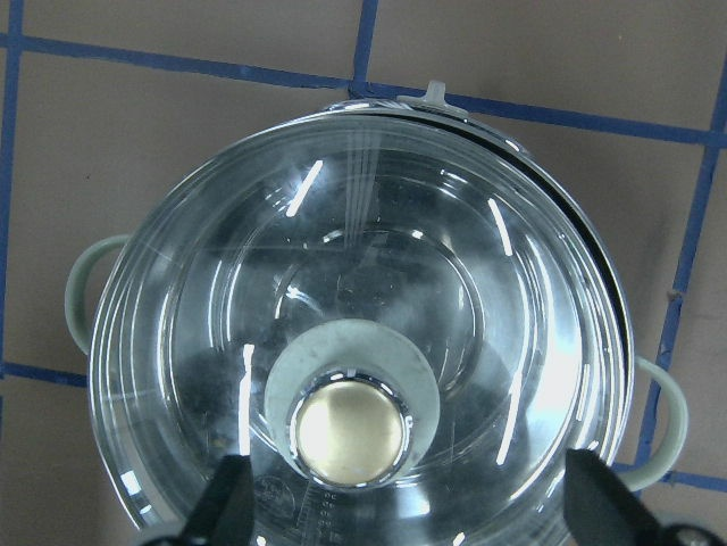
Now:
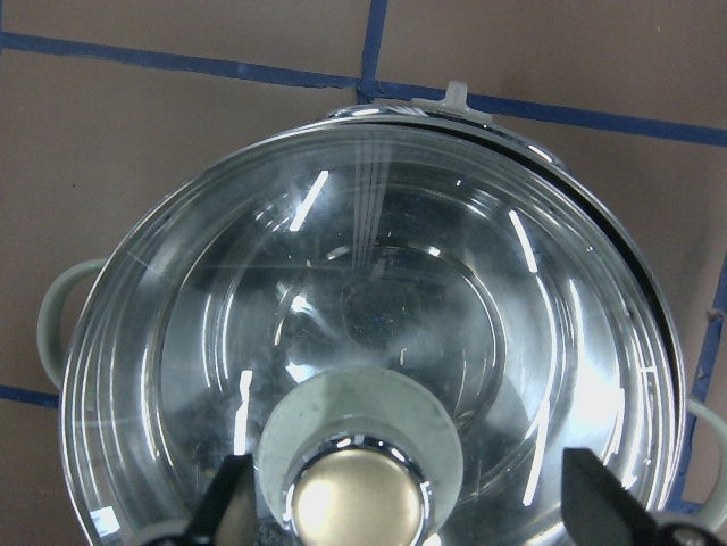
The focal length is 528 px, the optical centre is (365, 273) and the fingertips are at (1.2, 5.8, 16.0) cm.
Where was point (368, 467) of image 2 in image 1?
[358, 396]
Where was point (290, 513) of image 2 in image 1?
[293, 440]
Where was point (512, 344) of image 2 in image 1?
[490, 319]
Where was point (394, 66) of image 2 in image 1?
[382, 68]
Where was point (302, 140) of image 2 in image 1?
[301, 129]
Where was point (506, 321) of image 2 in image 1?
[484, 299]
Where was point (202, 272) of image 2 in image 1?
[209, 254]
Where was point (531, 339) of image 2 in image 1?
[506, 315]
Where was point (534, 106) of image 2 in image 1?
[507, 105]
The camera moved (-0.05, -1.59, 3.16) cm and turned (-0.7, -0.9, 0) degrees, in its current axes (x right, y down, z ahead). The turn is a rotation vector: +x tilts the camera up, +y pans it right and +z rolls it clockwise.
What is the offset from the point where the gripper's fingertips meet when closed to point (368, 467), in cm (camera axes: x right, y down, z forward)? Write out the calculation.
Same point in image 1: (358, 396)
Lens distortion: small
Without the rotation = (358, 396) rotated by (0.7, 0.9, 0) degrees = (366, 389)
Shift in y = 389 - 467 = -78 px
Pixels from centre = 389 - 273 = 116 px
Depth = (focal length · move down - pixels from centre · move ahead) / shift = (528 · (-1.59) - 116 · 3.16) / (-78) = (-839.52 - 366.56) / (-78) = -1206.08 / (-78) = 15.5 cm
Right of the camera = (x - centre x) · depth / focal length = (368 - 365) · 15.5 / 528 = 0.1 cm
Down from the camera = (y - centre y) · depth / focal length = (467 - 273) · 15.5 / 528 = 5.7 cm
Offset = (right, down, depth) - fingertips = (0.1, 5.7, 15.5) - (1.2, 5.8, 16.0) = (-1.1, -0.1, -0.5) cm
Between the fingers? yes
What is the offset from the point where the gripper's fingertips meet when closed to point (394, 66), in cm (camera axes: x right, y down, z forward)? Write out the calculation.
Same point in image 1: (382, 68)
Lens distortion: small
Without the rotation = (382, 68) rotated by (0.7, 0.9, 0) degrees = (390, 60)
Shift in y = 60 - 66 = -6 px, too small to triangulate
Depth ≈ 32.3 cm
Right of the camera = (x - centre x) · depth / focal length = (394 - 365) · 32.3 / 528 = 1.8 cm
Down from the camera = (y - centre y) · depth / focal length = (66 - 273) · 32.3 / 528 = -12.7 cm
Offset = (right, down, depth) - fingertips = (1.8, -12.7, 32.3) - (1.2, 5.8, 16.0) = (0.6, -18.5, 16.3) cm
Between the fingers? no
